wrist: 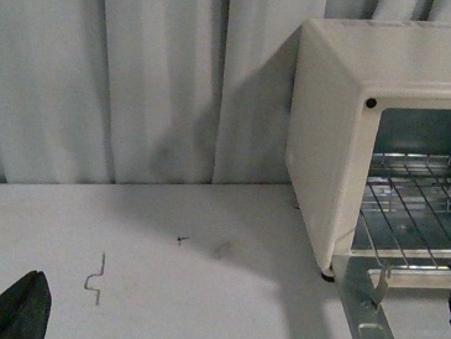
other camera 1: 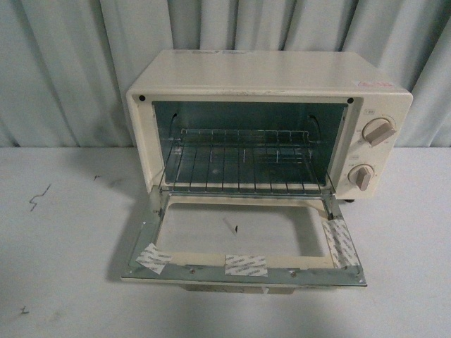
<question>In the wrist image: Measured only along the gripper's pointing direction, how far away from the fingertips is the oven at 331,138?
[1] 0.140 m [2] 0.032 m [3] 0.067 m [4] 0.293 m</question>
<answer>[4] 0.293 m</answer>
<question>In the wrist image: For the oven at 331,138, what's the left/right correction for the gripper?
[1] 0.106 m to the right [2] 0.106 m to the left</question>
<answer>[1] 0.106 m to the right</answer>
